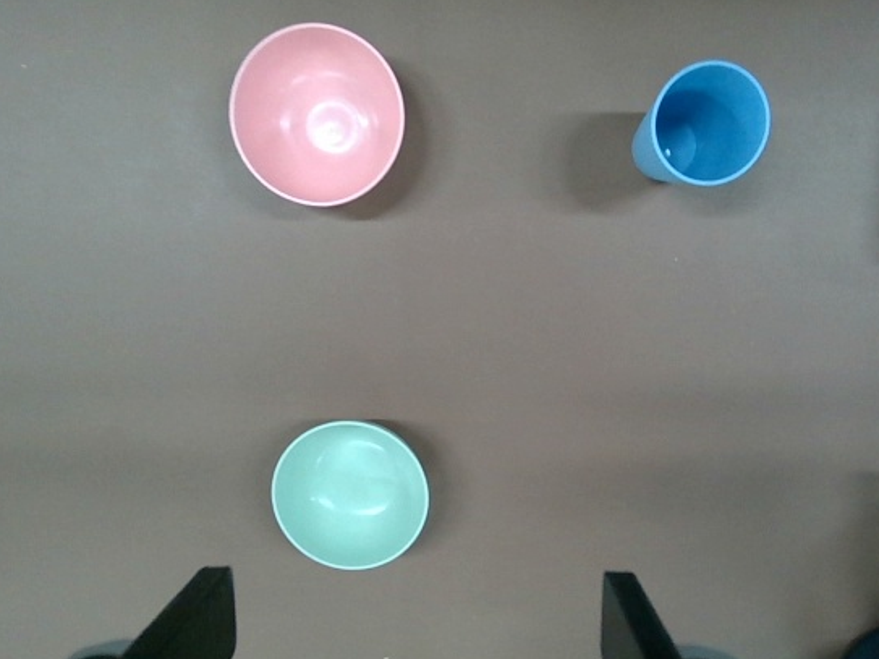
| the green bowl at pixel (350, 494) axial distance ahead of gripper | 16.1 in |
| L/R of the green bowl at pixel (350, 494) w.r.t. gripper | left |
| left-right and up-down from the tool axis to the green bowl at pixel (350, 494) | left: 3.6 in, down: 4.6 in |
